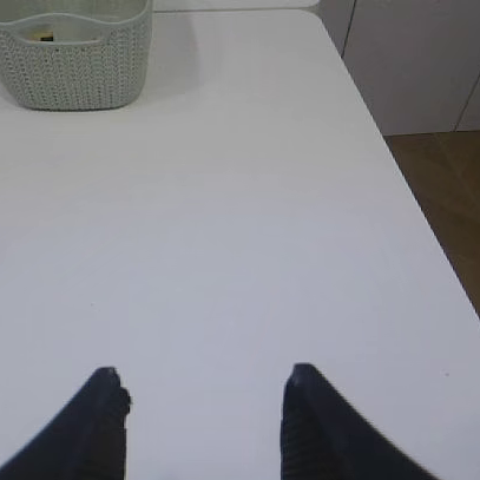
Looking down the gripper's axis, the fingertips are behind the basket at (x=66, y=58) by 42.8 centimetres.
The lateral shift required before the jaws line up with the basket at (x=66, y=58) is 10.6 centimetres to the left.
The TCP, moving up or down in the tool frame to center on the basket at (x=66, y=58), needs to go 2.5 centimetres up.
